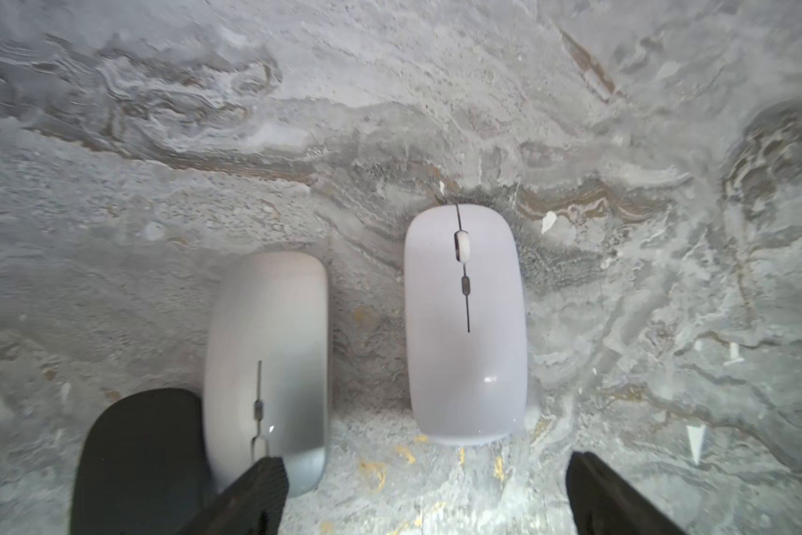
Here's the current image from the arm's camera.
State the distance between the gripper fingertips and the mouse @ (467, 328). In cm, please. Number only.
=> 5.8
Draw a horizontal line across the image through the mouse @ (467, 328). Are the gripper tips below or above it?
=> below
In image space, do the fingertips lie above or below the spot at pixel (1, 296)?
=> below
